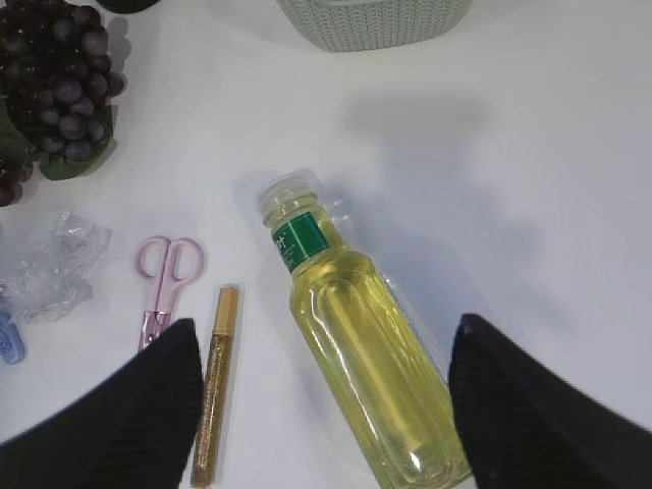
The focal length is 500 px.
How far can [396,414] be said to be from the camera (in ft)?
0.903

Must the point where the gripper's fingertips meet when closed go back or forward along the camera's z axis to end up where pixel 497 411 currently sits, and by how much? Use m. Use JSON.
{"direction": "back", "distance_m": 0.028}

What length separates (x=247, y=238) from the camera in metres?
0.366

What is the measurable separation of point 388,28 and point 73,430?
327 mm

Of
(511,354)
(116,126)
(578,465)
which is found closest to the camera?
(578,465)

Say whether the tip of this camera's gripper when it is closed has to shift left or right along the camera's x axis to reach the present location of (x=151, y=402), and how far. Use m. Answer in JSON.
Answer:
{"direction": "left", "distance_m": 0.030}

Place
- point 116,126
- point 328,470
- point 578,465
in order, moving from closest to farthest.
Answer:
1. point 578,465
2. point 328,470
3. point 116,126

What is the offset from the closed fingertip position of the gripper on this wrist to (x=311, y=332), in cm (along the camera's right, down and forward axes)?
(-0.9, 3.7, 17.1)

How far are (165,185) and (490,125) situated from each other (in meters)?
0.246

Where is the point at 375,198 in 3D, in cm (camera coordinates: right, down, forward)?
(3.4, -1.9, 35.9)

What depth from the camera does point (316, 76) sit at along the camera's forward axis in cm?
38.7

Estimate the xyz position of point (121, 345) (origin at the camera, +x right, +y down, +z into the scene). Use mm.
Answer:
(-149, 87, 362)

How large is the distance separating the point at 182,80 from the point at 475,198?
0.809 feet

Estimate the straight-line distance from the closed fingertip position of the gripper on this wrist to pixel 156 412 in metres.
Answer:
0.043

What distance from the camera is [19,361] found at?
0.370 m

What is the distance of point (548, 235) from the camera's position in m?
0.334

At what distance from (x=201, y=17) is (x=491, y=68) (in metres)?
0.236

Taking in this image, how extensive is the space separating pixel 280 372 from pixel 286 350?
0.015m

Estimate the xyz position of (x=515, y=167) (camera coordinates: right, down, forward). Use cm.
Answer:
(13.0, -4.0, 34.8)

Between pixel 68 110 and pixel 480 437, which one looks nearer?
pixel 480 437

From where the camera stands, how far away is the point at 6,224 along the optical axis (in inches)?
15.72

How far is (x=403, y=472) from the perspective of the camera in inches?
10.55

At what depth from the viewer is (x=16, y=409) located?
1.194 ft

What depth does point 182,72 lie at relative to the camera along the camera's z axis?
16.01 inches

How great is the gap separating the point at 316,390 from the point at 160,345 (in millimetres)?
251

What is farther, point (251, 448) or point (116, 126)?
point (116, 126)

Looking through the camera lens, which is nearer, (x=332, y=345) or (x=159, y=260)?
(x=332, y=345)
